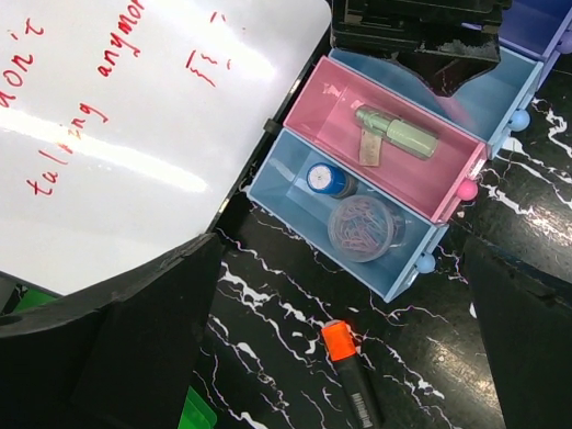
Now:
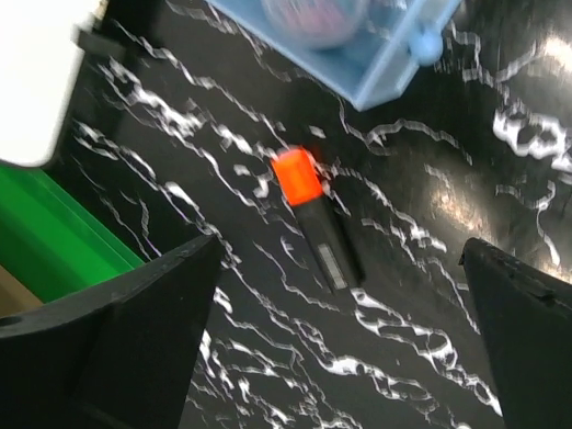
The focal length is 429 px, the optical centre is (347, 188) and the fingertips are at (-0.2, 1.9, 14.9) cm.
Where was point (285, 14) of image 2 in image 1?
[340, 238]
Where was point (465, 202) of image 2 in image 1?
[455, 361]
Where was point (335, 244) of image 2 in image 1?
[364, 390]
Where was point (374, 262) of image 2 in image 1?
[392, 408]
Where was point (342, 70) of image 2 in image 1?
[373, 274]
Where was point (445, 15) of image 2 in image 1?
[436, 241]
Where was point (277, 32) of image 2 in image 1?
[334, 248]
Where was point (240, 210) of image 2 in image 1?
[292, 363]
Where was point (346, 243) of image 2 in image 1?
[372, 391]
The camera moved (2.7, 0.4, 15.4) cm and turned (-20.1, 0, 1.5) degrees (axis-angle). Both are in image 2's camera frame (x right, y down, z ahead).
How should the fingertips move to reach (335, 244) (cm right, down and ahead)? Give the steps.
Match in image 1: (364, 390)
Lens distortion: small
Without the rotation = (364, 390) rotated by (20.1, 0, -1.5) degrees = (365, 226)
Disparity in x = 365 - 335 = 30 px
Pixels from centre = 365 - 347 = 18 px
Depth = (focal length * move right - pixels from centre * move ahead) / disparity = (429 * 2.7 - 18 * 15.4) / 30 = (1158.3 - 277.2) / 30 = 881.1 / 30 = 29.4 cm
Right of the camera = (x - centre x) * depth / focal length = (335 - 347) * 29.4 / 429 = -0.8 cm
Down from the camera = (y - centre y) * depth / focal length = (244 - 188) * 29.4 / 429 = 3.8 cm
Offset = (right, down, depth) - fingertips = (-0.8, 3.8, 29.4) - (-0.2, 1.9, 14.9) = (-0.6, 1.9, 14.5) cm
Between the fingers? no
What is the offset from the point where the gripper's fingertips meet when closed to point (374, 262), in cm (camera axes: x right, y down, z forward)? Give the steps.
Match in image 1: (392, 408)
Lens distortion: small, but the shift is too small to rely on once the turn is undone
Estimated depth: about 30.2 cm
Right of the camera = (x - centre x) * depth / focal length = (374 - 347) * 30.2 / 429 = 1.9 cm
Down from the camera = (y - centre y) * depth / focal length = (262 - 188) * 30.2 / 429 = 5.2 cm
Offset = (right, down, depth) - fingertips = (1.9, 5.2, 30.2) - (-0.2, 1.9, 14.9) = (2.1, 3.3, 15.3) cm
Between the fingers? no
